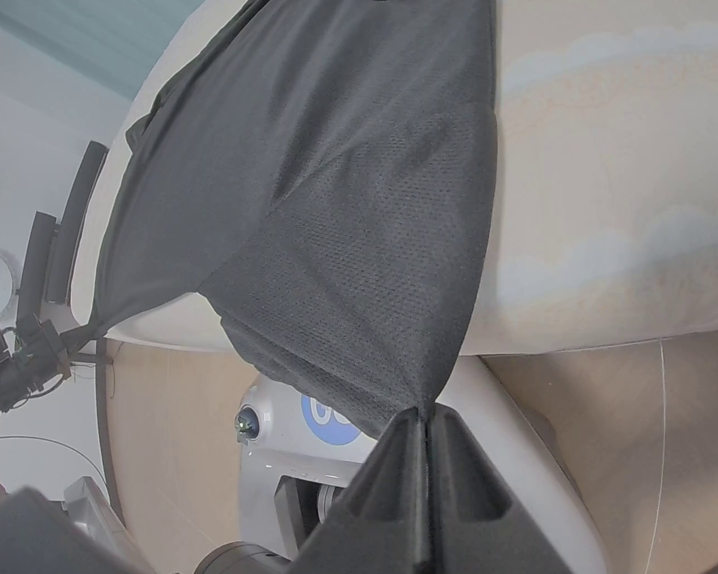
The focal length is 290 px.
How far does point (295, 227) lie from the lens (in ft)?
0.444

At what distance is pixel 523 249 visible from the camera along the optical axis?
0.272 feet

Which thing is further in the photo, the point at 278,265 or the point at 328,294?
the point at 278,265

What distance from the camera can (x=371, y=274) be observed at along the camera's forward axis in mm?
107

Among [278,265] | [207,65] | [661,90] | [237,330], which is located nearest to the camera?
[661,90]

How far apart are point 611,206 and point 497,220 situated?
38 millimetres

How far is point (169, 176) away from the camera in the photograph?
0.910 feet

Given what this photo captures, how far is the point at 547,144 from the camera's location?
0.252 feet

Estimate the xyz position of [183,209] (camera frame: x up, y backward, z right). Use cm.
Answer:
(6.4, -23.5, -15.7)

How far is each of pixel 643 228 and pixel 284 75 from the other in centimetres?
23.4

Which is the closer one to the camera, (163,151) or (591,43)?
(591,43)

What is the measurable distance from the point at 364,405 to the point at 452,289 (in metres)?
0.061

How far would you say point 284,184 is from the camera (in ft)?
0.495

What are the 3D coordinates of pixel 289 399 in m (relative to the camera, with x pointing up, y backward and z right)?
(-0.141, -0.357, -0.090)

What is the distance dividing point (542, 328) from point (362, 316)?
69 mm

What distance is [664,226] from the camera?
55 millimetres

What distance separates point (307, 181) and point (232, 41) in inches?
12.92

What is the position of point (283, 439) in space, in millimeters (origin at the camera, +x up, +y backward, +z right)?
(-195, -354, -102)

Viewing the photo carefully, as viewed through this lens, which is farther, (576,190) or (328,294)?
(328,294)

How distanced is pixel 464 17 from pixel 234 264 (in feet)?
0.606

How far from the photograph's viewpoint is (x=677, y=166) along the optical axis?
0.164 ft

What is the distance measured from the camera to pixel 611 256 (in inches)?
2.65

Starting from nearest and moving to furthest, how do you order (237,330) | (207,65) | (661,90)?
(661,90), (237,330), (207,65)
